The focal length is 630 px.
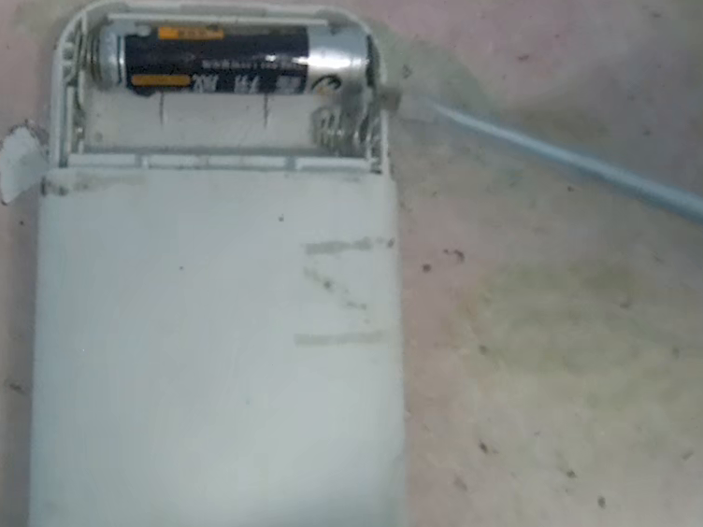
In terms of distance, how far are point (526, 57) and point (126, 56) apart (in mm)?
70

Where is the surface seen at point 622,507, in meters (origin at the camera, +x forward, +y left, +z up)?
(0.110, -0.041, -0.036)

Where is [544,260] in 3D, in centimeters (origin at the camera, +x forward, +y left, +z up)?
(11.4, -3.0, 0.0)

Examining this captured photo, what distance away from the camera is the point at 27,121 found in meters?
0.10

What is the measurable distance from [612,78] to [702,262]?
0.107 ft

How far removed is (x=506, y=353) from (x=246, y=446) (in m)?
0.05

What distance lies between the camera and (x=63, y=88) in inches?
3.33

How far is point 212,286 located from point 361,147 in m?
0.03

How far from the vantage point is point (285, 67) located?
9.2 centimetres

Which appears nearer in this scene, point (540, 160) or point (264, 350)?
point (264, 350)

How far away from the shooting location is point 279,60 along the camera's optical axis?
9.1 cm

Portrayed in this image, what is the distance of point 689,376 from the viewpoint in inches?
4.59

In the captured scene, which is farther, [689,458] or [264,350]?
[689,458]

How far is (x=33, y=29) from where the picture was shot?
0.322 feet

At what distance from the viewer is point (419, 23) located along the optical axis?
11.5cm

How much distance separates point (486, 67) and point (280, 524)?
80mm

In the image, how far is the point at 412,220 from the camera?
10.9 cm

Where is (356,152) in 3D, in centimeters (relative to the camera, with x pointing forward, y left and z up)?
(9.3, 0.0, 1.4)

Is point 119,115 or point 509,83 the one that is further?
point 509,83

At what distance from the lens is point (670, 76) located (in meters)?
0.12
